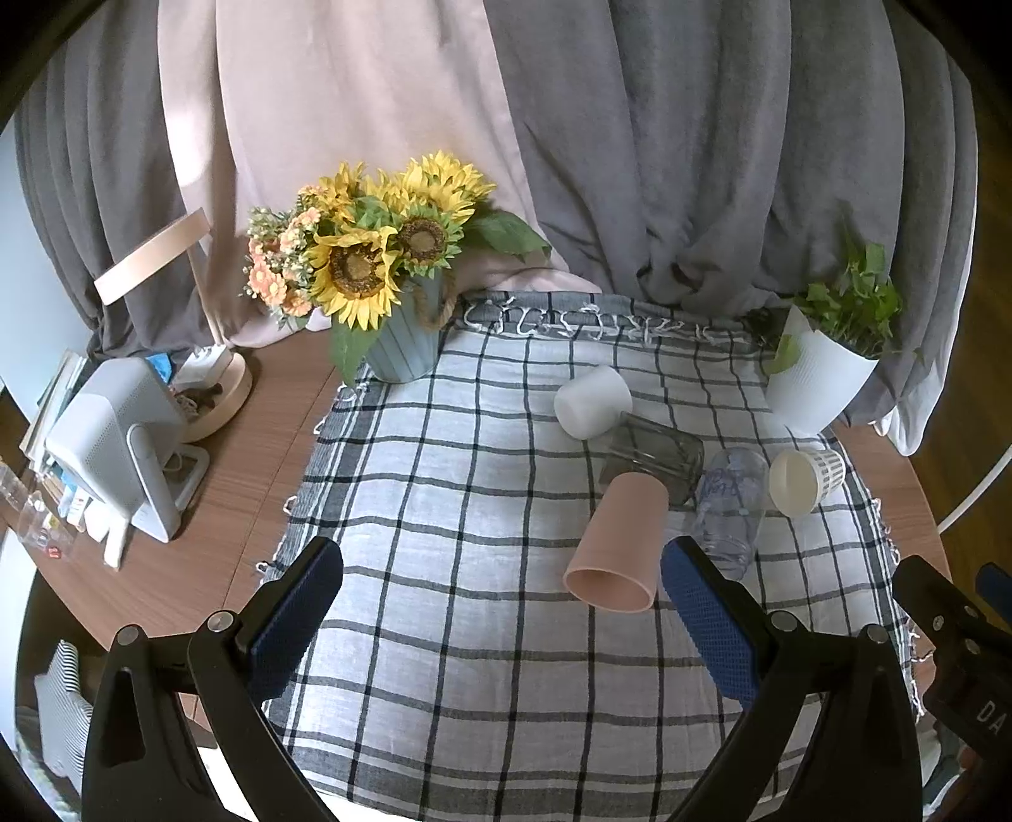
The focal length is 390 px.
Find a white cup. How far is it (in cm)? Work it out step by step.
Pixel: (592, 403)
Edge pixels: (577, 376), (608, 430)
Span in the image = sqrt((608 - 577)^2 + (430 - 376)^2) = 62 px
Physical span ≈ 6.5 cm
Distance from the camera = focal length * physical span / span in the image = 390 * 6.5 / 62 = 40.9 cm
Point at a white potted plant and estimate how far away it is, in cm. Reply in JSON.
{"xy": [816, 392], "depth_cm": 36.2}
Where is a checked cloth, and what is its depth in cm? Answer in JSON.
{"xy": [455, 686], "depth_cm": 25.9}
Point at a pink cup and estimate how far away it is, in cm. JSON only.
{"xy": [613, 569], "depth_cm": 25.5}
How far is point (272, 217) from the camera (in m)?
0.284
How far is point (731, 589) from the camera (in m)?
0.077
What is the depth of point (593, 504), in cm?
36.9
